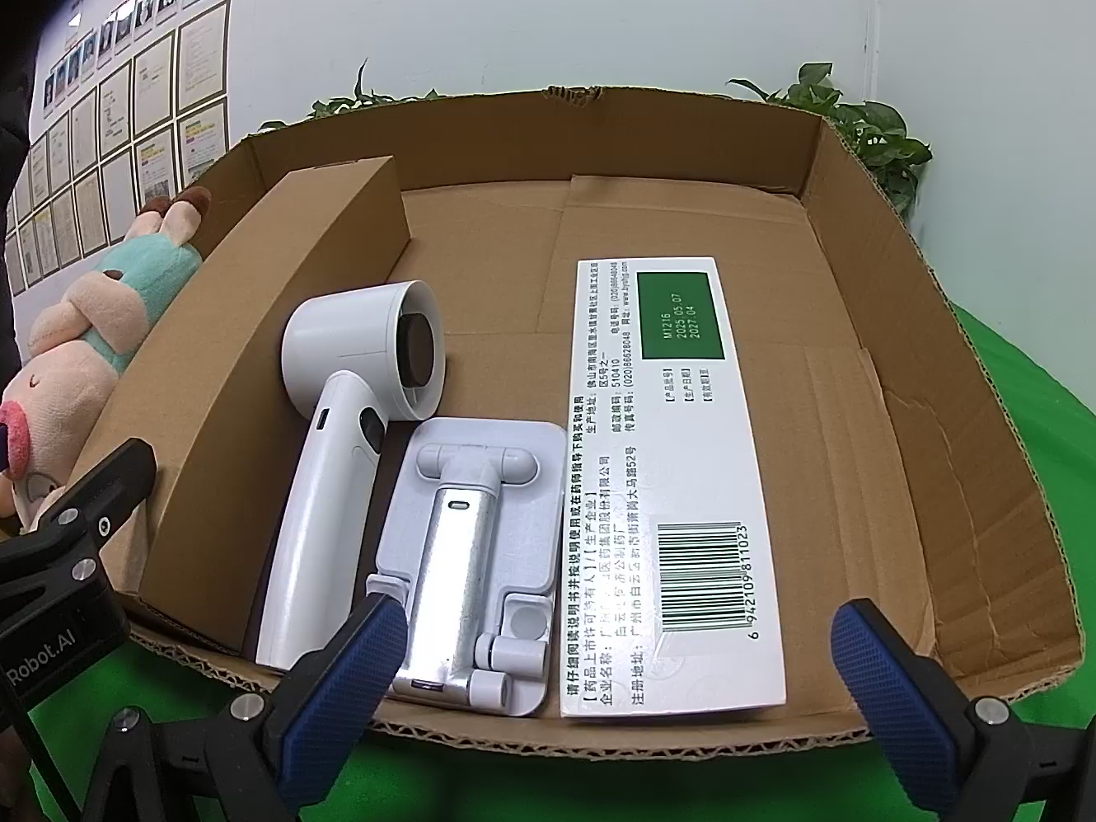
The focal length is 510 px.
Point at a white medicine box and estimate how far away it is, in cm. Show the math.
Position in the image: (670, 473)
Edges: (568, 489), (762, 485)
Apparent size = √((762 - 568)² + (489 - 485)²) = 194 px
Real size ≈ 6.1 cm
Depth = focal length · real size / apparent size = 510 · 6.1 / 194 = 16.0 cm
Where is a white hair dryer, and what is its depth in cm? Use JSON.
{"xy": [341, 407], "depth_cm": 16.8}
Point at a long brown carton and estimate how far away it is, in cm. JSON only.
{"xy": [259, 374], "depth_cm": 16.4}
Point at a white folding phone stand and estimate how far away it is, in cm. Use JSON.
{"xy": [473, 539], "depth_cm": 16.3}
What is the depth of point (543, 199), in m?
0.323
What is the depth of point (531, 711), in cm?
14.2
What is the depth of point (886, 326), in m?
0.219
